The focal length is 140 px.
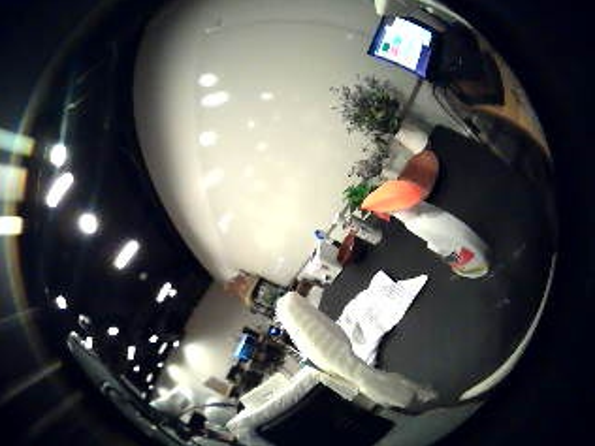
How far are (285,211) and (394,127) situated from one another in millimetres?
964

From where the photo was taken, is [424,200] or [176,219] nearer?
[424,200]

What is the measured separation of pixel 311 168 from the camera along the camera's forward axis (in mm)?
864

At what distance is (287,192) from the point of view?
1.061 meters

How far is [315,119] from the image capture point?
656mm

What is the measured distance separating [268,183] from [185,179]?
5.370ft

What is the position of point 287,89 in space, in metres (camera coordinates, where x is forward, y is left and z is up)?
(0.573, 0.055, 0.711)

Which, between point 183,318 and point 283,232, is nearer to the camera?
point 283,232

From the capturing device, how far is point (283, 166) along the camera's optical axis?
0.923 metres

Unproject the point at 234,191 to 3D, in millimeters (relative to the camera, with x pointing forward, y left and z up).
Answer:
(1239, 584, 295)

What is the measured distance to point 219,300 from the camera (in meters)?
5.033

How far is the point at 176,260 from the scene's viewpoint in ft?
11.140

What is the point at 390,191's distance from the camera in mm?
144

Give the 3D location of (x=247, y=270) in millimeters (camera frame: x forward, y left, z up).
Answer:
(2539, 936, -890)

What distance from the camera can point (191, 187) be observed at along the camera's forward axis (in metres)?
1.800

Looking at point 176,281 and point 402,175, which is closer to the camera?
point 402,175

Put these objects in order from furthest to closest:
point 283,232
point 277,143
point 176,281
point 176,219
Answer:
point 176,281 > point 176,219 > point 283,232 > point 277,143

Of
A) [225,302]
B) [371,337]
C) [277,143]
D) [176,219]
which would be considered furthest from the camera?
[225,302]

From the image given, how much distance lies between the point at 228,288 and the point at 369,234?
8.717 feet

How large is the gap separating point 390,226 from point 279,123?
807mm

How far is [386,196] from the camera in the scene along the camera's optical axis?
149 millimetres

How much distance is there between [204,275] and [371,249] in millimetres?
6302

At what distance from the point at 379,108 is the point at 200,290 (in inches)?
273.58
